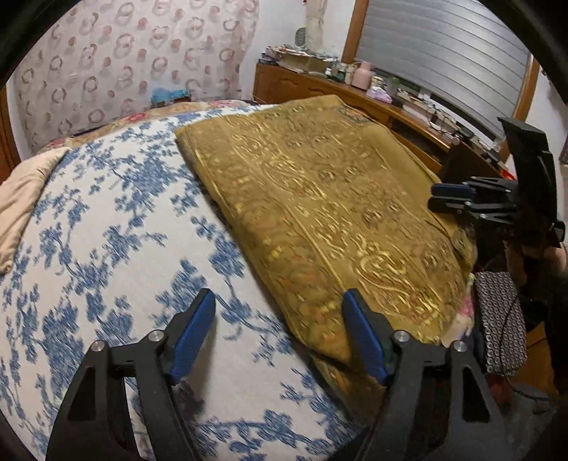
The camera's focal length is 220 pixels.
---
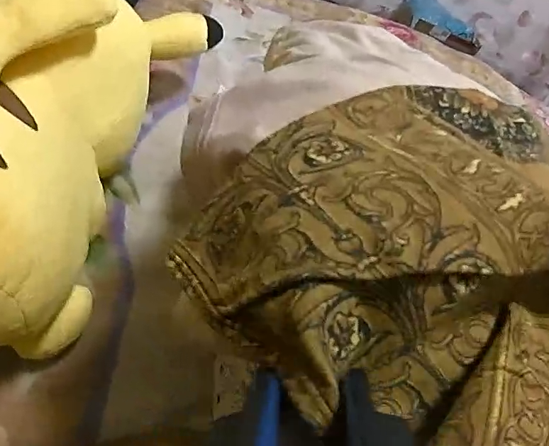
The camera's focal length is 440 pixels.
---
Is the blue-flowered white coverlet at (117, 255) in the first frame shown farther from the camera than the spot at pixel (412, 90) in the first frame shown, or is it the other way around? The spot at pixel (412, 90) in the first frame shown.
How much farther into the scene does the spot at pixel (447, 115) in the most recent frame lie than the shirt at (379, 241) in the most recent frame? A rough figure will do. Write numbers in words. Six centimetres.
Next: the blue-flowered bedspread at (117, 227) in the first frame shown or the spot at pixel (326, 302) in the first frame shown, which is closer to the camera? The spot at pixel (326, 302) in the first frame shown.
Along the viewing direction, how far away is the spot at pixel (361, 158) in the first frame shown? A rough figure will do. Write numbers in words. Twenty-six centimetres.
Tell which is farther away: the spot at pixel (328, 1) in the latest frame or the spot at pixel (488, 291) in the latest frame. The spot at pixel (328, 1) in the latest frame.
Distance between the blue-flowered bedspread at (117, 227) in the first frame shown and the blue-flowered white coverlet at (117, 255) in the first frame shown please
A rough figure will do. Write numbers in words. Three centimetres.
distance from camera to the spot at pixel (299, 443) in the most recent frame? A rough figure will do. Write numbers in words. Twelve centimetres.
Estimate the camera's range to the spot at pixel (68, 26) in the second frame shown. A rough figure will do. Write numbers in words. Thirty-one centimetres.
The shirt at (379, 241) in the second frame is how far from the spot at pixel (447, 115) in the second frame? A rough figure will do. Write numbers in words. Nine centimetres.
